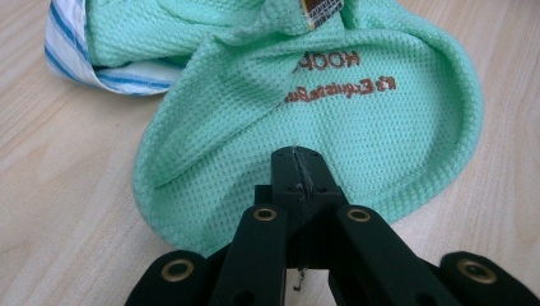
At what distance from the camera does pixel (456, 31) appear in cm?
14.8
What's the z-distance of pixel (190, 149) from the camera in cm?
9.3
I'd like the distance from the camera to pixel (470, 165). (Unit: cm)
12.4
Hey, which is nearer the camera, pixel (142, 265) or pixel (424, 24)?
pixel (142, 265)
distance camera pixel (157, 219)
(Unit: cm)
8.5
What distance is pixel (199, 246) from the camera at in cm?
8.5
